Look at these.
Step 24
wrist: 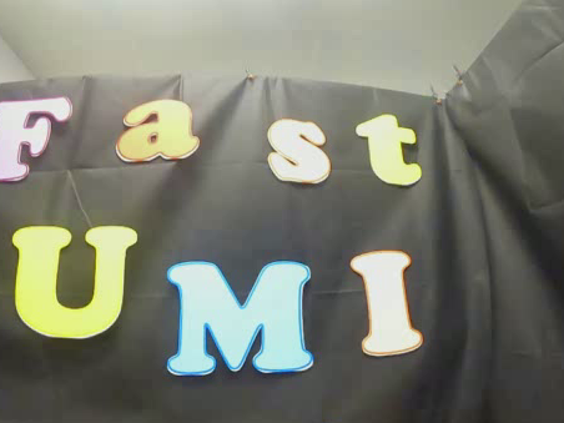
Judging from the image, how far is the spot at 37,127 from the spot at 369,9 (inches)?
83.1
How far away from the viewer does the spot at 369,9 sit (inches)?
88.8
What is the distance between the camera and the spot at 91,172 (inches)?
41.1
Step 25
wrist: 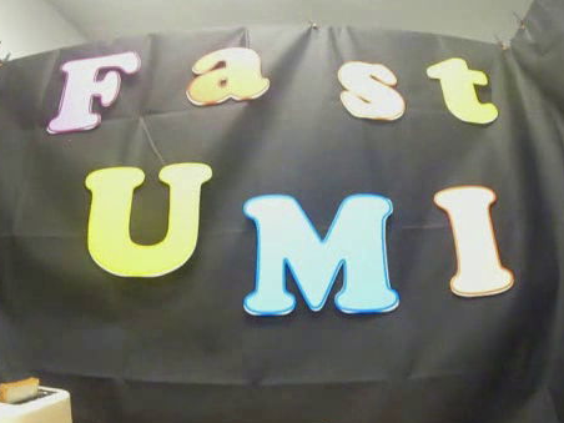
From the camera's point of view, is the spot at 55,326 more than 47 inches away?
No
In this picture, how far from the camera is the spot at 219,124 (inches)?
41.4
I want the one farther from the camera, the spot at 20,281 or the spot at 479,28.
spot at 479,28
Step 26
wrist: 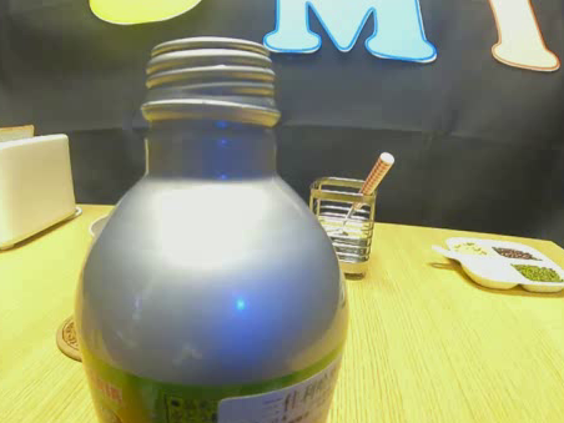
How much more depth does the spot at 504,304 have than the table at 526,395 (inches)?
5.9
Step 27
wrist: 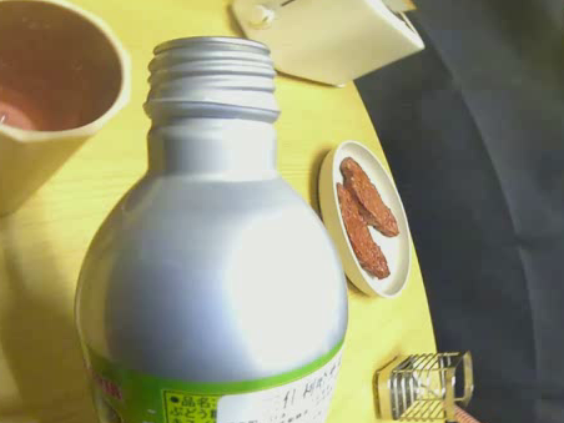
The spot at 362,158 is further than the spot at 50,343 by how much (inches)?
13.6
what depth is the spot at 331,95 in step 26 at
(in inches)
29.6
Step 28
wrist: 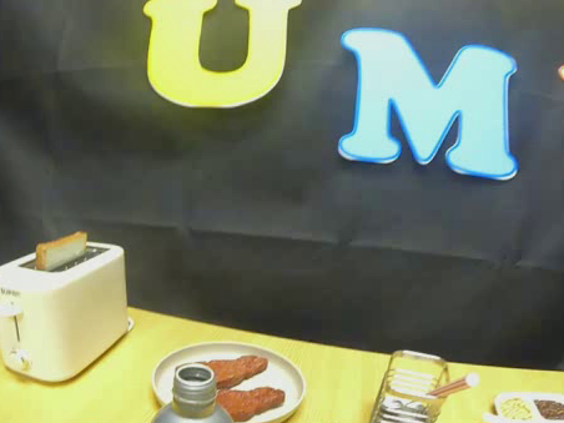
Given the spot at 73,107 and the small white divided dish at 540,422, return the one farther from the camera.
spot at 73,107
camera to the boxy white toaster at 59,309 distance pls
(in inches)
18.0
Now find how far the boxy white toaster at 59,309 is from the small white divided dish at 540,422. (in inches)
26.6
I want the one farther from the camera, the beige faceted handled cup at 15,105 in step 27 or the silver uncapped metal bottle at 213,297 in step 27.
beige faceted handled cup
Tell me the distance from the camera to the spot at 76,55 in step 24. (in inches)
107.4
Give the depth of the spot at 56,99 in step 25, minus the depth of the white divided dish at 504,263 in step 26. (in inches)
28.4
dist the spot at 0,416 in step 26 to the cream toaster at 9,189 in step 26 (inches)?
17.2
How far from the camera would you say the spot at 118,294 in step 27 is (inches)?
2.8
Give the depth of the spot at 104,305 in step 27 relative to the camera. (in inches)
2.8
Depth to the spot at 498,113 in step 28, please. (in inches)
25.9
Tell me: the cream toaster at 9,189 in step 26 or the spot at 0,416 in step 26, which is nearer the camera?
spot at 0,416 in step 26
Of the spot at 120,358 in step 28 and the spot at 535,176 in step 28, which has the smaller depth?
spot at 120,358 in step 28
